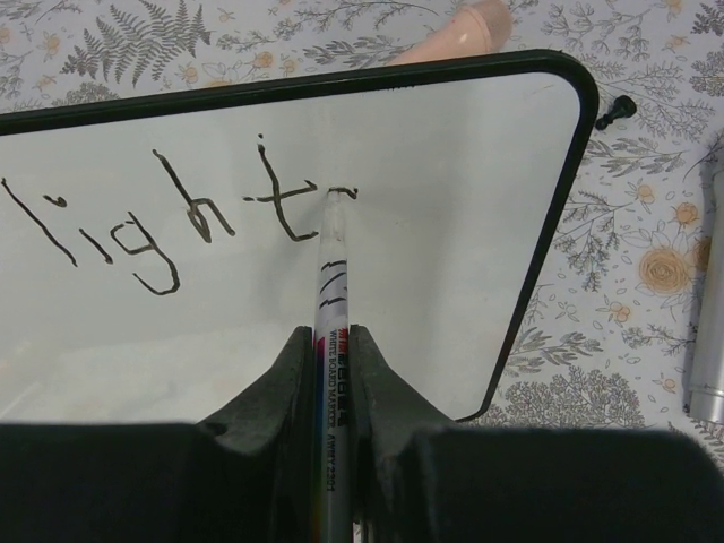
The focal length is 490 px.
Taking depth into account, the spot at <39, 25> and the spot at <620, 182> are 595 mm apart.
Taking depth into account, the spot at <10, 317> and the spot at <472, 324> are 236 mm apart.
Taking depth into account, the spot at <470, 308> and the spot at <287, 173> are 124 mm apart.
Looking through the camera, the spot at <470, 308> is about 252 mm away.
